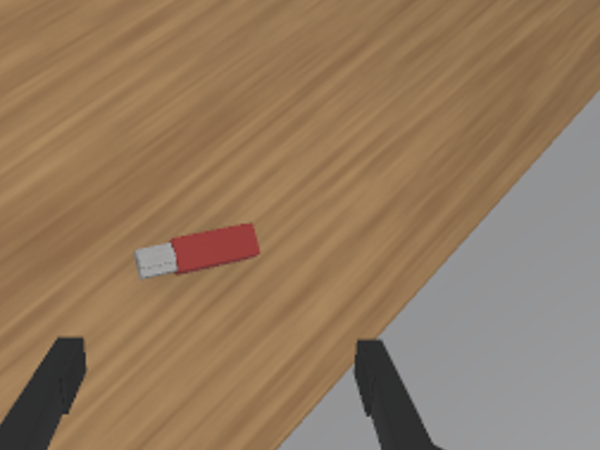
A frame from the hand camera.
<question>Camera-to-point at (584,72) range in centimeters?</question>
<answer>37.8</answer>
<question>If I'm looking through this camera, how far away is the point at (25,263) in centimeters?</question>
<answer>23.0</answer>
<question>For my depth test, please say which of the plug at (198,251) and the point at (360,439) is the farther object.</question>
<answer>point at (360,439)</answer>
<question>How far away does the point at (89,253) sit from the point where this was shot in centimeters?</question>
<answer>24.0</answer>
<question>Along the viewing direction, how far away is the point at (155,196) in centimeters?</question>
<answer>25.7</answer>
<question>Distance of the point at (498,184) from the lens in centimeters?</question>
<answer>33.2</answer>
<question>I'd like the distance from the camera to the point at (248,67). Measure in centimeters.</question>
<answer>28.9</answer>
